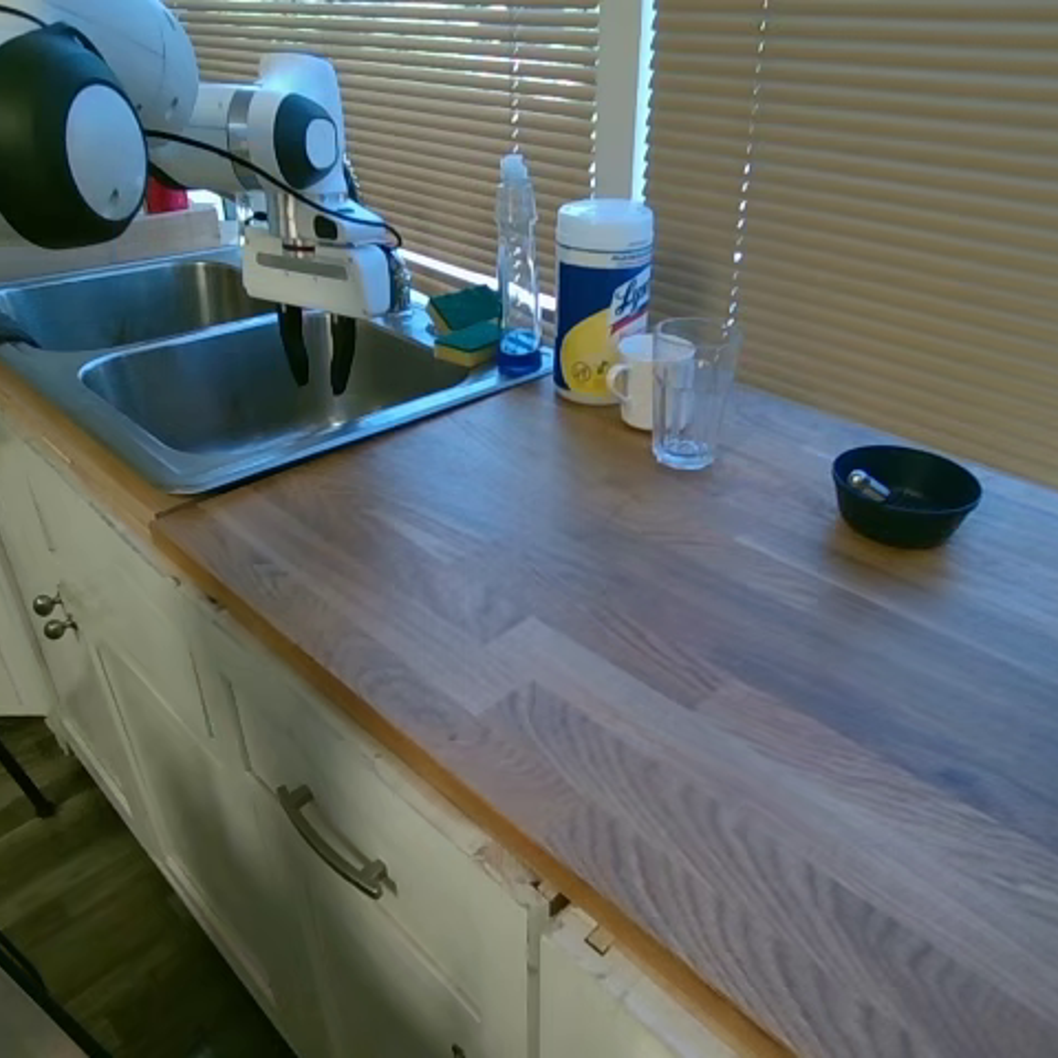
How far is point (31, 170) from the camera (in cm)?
43.0
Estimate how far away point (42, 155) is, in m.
0.427
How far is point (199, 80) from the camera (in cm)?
62.1
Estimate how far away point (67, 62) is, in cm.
43.5
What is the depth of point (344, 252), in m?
0.900
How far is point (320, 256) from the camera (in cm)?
93.3
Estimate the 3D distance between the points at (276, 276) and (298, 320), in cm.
5.3
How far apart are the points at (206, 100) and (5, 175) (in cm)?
42.5
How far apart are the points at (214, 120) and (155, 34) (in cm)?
24.1
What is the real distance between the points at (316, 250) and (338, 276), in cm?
3.4
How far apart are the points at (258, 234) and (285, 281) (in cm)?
6.0
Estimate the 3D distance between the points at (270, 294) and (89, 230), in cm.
55.0
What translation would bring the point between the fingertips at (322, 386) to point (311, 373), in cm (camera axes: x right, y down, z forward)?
-1.7, -1.8, 1.3
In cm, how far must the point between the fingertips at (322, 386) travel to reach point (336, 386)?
3.6
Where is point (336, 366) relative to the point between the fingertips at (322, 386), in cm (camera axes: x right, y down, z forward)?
2.5, -1.6, -4.0
